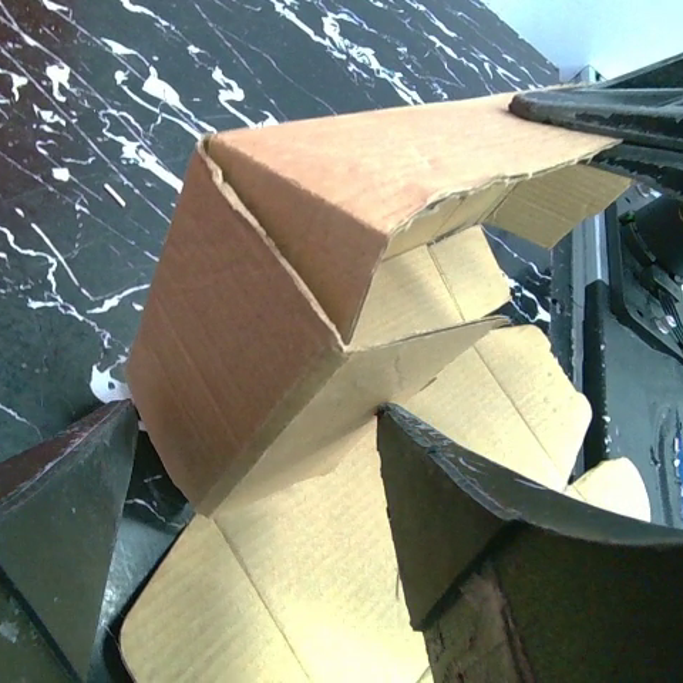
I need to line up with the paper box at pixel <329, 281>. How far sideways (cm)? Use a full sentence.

The lateral move that lines the hand up with the paper box at pixel <329, 281> is 1.4 centimetres to the right.

